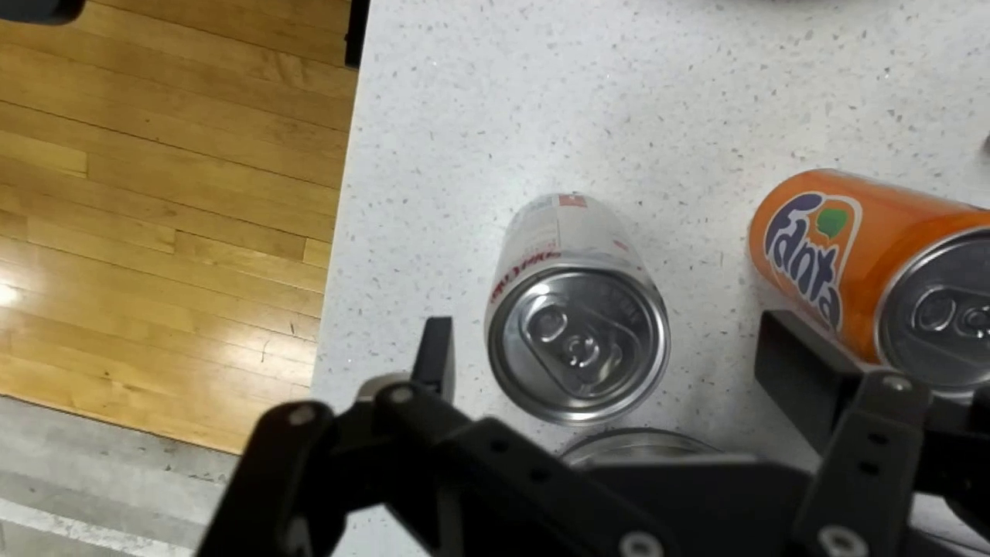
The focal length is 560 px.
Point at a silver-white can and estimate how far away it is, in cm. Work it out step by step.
Pixel: (575, 316)
Edge pixels: (486, 309), (665, 309)
Size in the image = 665 - 486 = 179 px
True size ≈ 5.2 cm
Depth = focal length * true size / size in the image = 560 * 5.2 / 179 = 16.3 cm
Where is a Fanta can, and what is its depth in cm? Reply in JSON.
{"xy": [871, 250], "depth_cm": 16.7}
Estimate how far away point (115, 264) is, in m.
1.24
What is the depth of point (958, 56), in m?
0.23
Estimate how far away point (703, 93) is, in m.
0.24
